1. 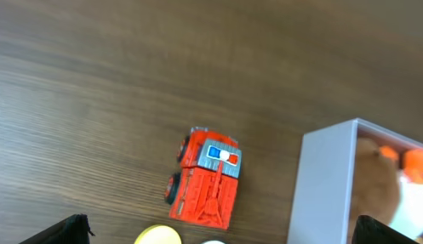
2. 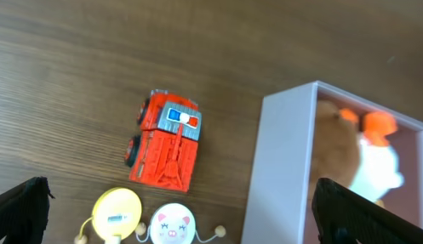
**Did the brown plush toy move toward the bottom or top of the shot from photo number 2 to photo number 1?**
bottom

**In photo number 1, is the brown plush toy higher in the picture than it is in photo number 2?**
no

